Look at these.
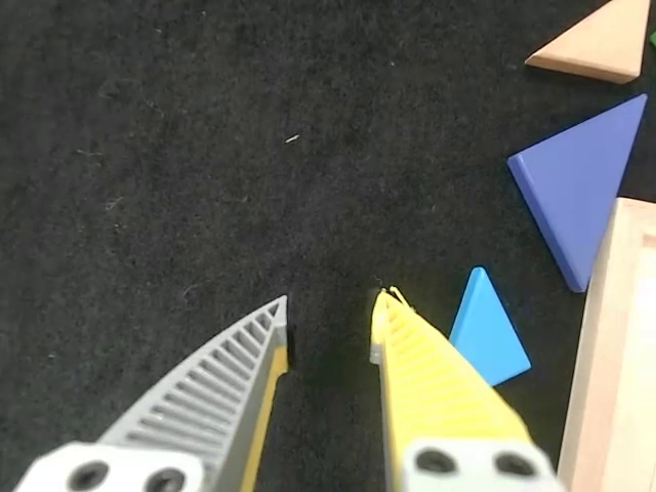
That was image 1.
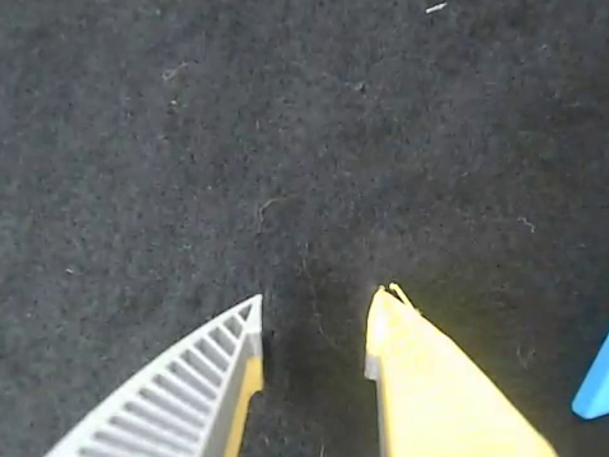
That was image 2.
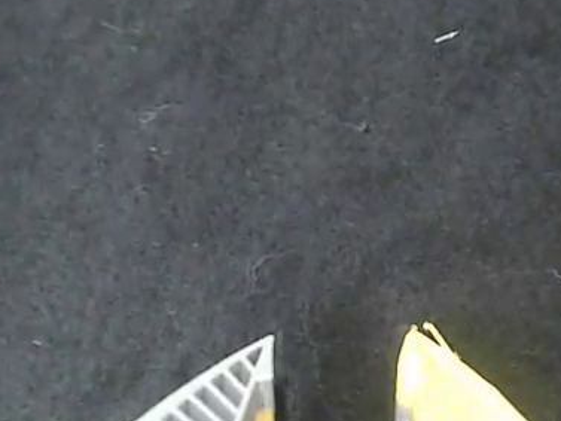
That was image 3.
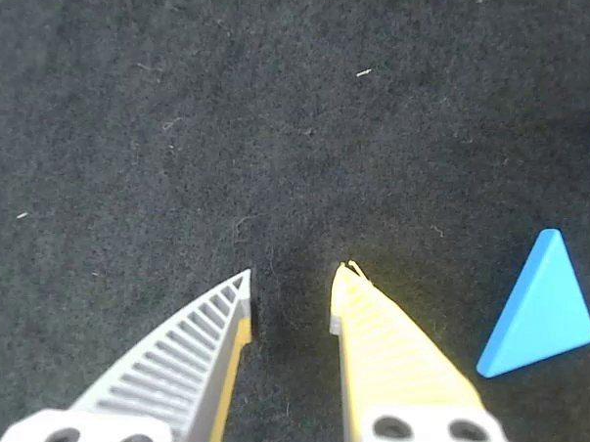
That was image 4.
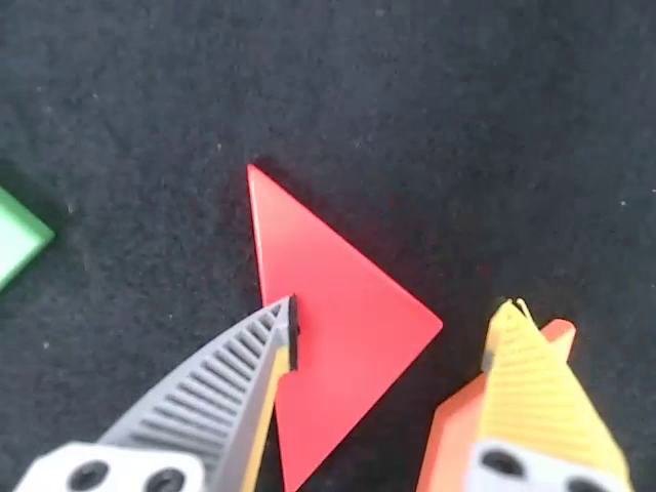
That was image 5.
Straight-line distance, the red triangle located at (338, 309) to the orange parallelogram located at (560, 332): 7 cm.
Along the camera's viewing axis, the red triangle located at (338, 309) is 12 cm out.
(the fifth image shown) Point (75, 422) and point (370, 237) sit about 9 cm from each other.
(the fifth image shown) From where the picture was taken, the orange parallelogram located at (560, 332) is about 13 cm away.
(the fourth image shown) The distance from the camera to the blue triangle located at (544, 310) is 13 cm.
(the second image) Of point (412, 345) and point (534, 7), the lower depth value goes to point (412, 345).
